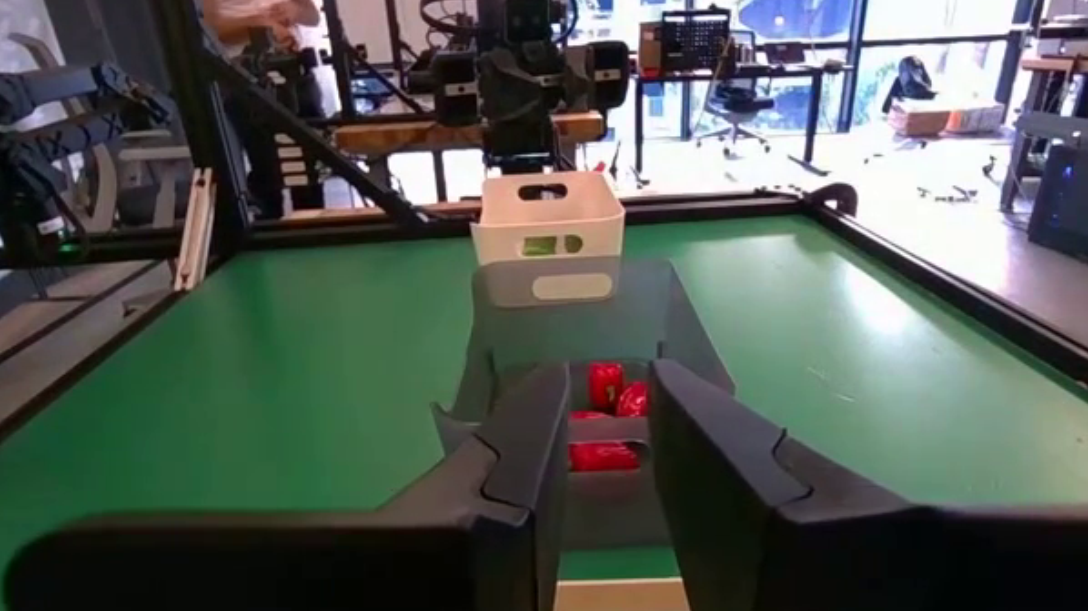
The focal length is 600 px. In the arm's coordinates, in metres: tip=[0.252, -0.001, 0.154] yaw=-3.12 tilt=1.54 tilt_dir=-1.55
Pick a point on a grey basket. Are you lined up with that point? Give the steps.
Grey basket: pixel (634, 328)
Going straight down, the gripper lands: below the picture
Gap right in the picture ≈ 0.031 m
Gap up in the picture ≈ 0.299 m
Picture right, in the arm's axes = (cos(yaw), sin(yaw)) = (cos(-3.12), sin(-3.12)) = (-1.000, -0.022)
Picture up, in the arm's axes = (-sin(yaw), cos(yaw)) = (0.022, -1.000)
Move = gap right · picture right + gap up · picture up = 0.031 · (-1.000, -0.022) + 0.299 · (0.022, -1.000) = (-0.024, -0.300) m
Target = tip + move = (0.252, -0.001) + (-0.024, -0.300) = (0.228, -0.301) m
Length of the move = √((-0.024)² + (-0.300)²) = 0.301 m
Lined up (within 0.02 m)? 0.301 ≥ 0.02, so no
